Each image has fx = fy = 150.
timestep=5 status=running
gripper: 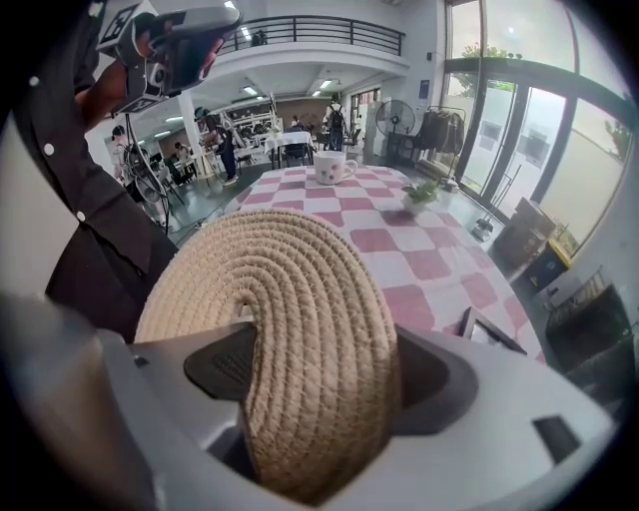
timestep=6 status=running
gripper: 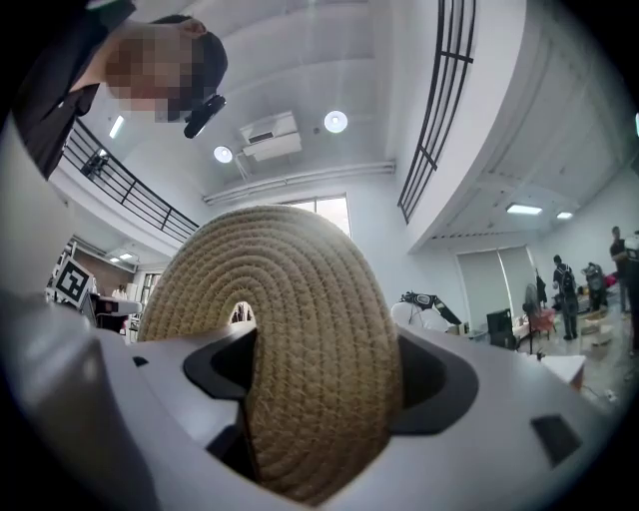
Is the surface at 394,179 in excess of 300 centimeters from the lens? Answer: Yes.
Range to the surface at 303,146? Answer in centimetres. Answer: Roughly 405.8 centimeters.
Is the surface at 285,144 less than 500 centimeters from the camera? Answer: Yes.
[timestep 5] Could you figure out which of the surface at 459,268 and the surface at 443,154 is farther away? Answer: The surface at 443,154.
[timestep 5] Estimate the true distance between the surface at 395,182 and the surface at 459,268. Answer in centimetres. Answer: Roughly 36.9 centimeters.
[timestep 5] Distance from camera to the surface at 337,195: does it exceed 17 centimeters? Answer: Yes.
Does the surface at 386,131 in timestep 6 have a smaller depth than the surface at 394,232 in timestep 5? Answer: No.
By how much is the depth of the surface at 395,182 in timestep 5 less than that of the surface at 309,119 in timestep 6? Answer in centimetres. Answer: 286.9 centimeters.
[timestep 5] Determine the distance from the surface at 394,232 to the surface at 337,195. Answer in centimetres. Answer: Roughly 19.1 centimeters.
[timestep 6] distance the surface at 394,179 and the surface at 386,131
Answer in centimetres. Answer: Roughly 150.7 centimeters.
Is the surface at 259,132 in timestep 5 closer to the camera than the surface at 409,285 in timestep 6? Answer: No.
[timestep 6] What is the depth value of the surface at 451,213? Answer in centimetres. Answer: Roughly 207.9 centimeters.
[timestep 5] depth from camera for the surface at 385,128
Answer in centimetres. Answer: Roughly 322.3 centimeters.
